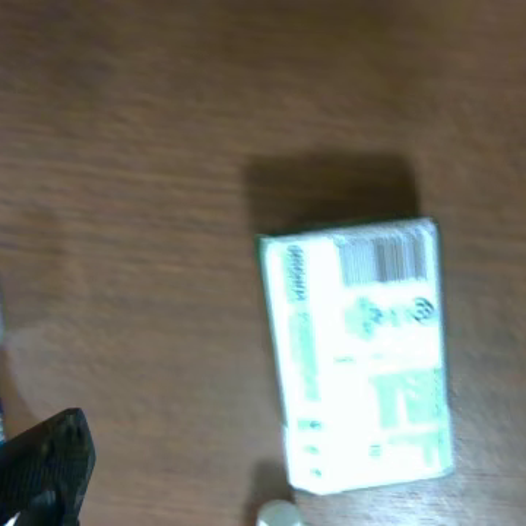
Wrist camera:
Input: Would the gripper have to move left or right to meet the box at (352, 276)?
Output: right
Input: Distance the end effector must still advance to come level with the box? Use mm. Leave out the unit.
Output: 57
